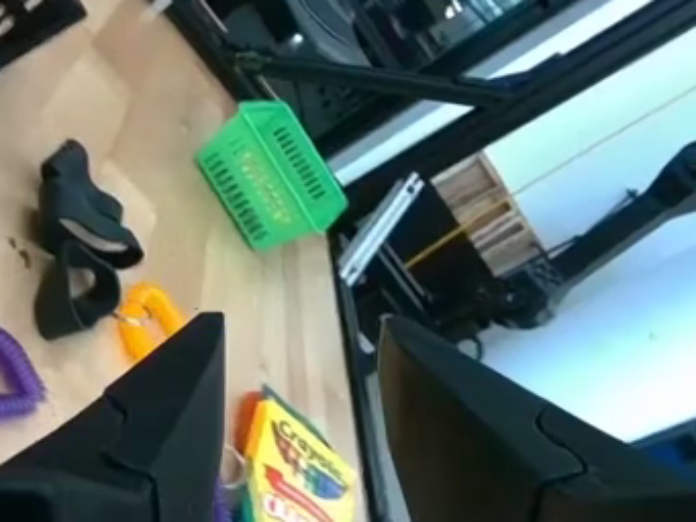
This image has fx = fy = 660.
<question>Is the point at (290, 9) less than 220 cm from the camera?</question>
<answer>Yes.</answer>
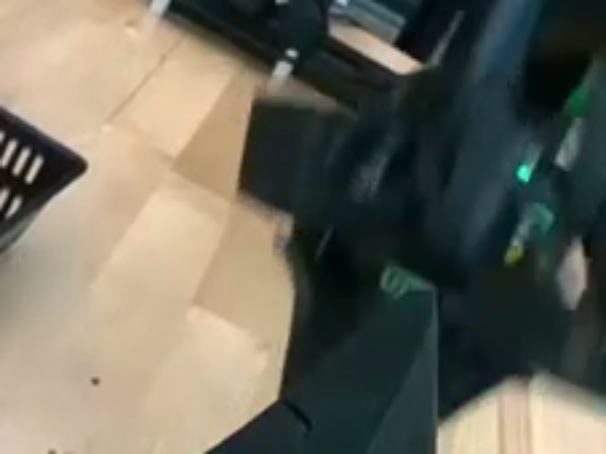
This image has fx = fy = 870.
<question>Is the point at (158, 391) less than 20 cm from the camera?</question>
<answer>No.</answer>
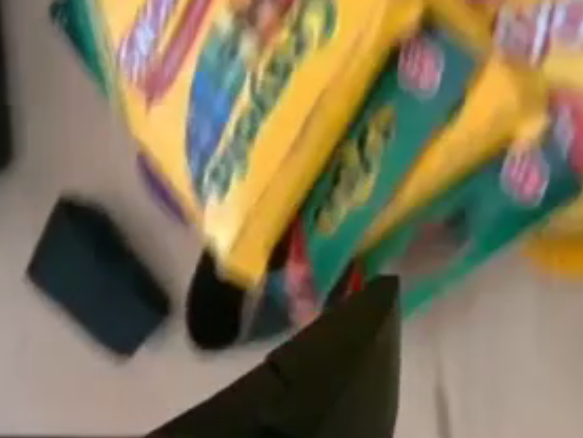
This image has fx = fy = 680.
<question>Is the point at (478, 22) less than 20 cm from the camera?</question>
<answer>Yes.</answer>
